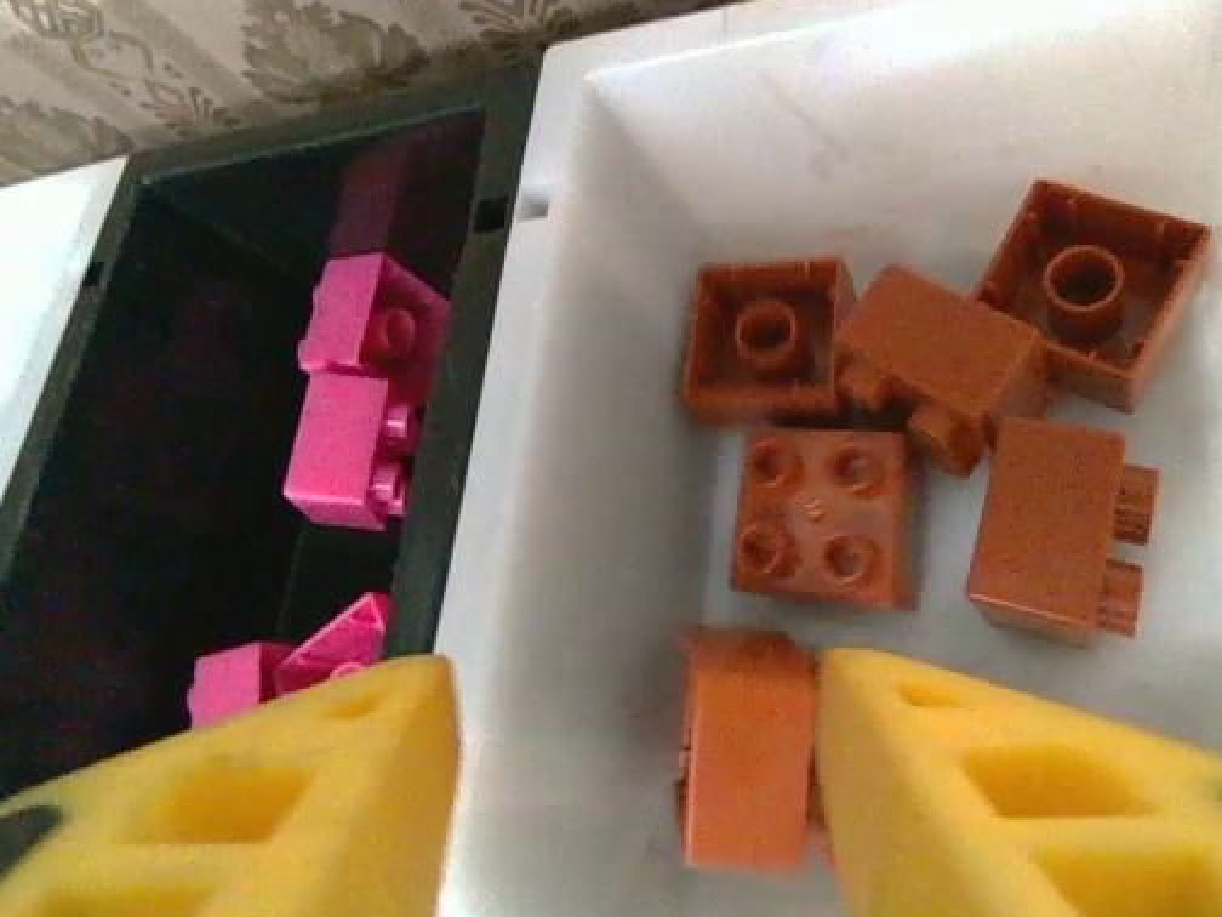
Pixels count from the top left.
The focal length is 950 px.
How wide is the small orange-brown plastic brick at pixel [823, 532], so I know how far to open the claw, in inches? Just the number.
Answer:
1.3
Tell me the distance from the viewpoint to the black container. [inches] Just the number.
Answer:
8.6
From this photo, how wide is the orange-brown lego at pixel [1101, 272], in inches? Just the number.
Answer:
1.3
What's the spatial distance between the small orange-brown plastic brick at pixel [823, 532] and the orange-brown lego at pixel [1101, 272], in inches? Just the number.
Answer:
2.8
